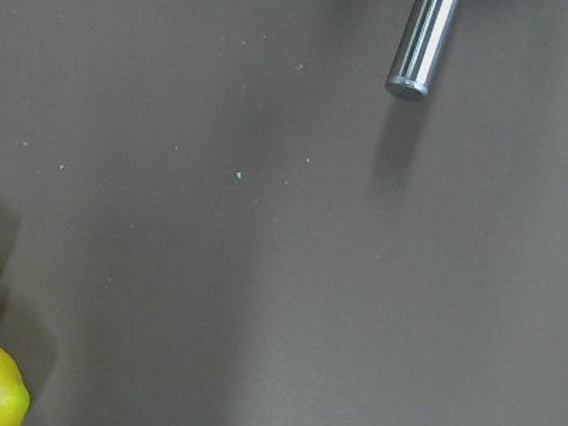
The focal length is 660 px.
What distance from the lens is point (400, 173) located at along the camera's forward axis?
13.54 inches

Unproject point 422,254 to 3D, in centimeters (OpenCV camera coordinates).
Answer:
(7.1, 2.1, 34.3)

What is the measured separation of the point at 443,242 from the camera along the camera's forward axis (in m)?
0.343

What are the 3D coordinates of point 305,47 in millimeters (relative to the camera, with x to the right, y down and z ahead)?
(11, -87, 347)

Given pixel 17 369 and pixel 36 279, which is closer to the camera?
pixel 17 369

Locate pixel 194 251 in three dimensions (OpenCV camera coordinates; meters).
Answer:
(-0.048, 0.020, 0.350)

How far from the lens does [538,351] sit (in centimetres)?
34.0

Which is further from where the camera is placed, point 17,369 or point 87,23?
point 87,23

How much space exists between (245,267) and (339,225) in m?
0.054

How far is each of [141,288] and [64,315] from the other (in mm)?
45

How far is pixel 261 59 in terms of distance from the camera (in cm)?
34.8

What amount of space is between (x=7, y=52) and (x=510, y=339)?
308mm

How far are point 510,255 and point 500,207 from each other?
0.082 feet

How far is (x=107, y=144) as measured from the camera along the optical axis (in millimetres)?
353

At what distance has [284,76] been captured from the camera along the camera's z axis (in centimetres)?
34.7

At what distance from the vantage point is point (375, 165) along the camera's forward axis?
1.130 ft

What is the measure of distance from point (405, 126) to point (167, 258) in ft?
0.470

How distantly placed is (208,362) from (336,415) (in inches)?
2.83

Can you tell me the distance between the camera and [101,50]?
0.353m

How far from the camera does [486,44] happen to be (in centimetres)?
34.1
